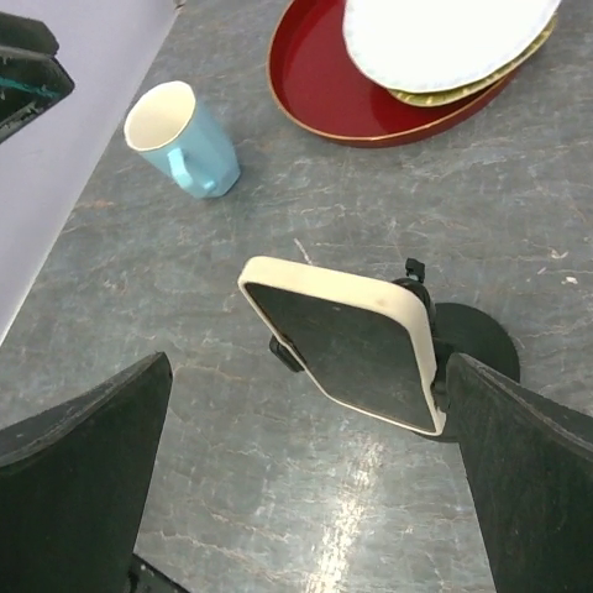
Which sits further from the lens, the red plate at (x=318, y=85) or the white plate at (x=416, y=46)? Reply in plain English.
=> That's the red plate.
Can you tell whether the light blue cup at (x=180, y=147) is broader than 3 cm? True or false?
=> True.
Could you work out the distance between the red plate at (x=318, y=85) and the phone at (x=356, y=332), in cm? Reply in plain English.
=> The distance is about 45.3 cm.
Give me the depth of the phone at (x=356, y=332). Answer in cm. Reply in plain English.
=> That's 18.7 cm.
I'm curious how long the light blue cup at (x=180, y=147) is. Answer in cm. Reply in plain English.
=> Estimated 12.5 cm.
